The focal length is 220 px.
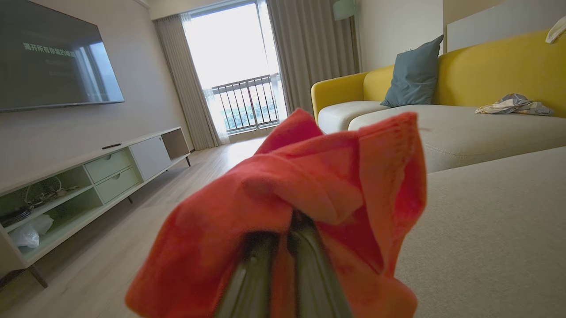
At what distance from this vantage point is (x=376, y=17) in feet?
8.11

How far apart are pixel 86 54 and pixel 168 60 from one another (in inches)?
59.30

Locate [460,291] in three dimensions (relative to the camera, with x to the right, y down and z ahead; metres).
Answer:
(0.202, 0.151, 0.239)

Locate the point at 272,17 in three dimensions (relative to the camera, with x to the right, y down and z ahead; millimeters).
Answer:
(-141, -1931, 2956)

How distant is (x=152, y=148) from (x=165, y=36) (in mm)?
1972

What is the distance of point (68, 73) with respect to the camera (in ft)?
4.68

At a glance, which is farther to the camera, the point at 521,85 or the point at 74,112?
the point at 74,112

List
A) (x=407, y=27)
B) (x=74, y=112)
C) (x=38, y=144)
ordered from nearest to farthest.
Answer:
(x=38, y=144), (x=74, y=112), (x=407, y=27)

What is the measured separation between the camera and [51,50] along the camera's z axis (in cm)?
132.9

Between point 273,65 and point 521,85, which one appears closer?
point 521,85

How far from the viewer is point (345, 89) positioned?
2.51m

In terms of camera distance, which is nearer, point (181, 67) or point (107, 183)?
point (107, 183)

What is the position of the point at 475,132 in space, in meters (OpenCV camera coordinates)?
(0.632, -0.085, 0.702)

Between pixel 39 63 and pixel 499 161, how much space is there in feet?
7.16

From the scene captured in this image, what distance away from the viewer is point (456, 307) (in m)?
0.23

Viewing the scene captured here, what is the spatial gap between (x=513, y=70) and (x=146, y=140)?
226.7 cm

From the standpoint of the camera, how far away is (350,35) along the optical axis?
3.07 metres

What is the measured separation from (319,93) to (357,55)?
1122 mm

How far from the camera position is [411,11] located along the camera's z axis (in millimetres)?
1901

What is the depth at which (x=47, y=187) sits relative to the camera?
1.12 meters

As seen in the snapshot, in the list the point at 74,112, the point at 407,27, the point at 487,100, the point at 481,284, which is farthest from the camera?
the point at 407,27

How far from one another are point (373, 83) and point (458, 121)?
4.860 ft

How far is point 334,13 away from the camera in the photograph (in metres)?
2.94
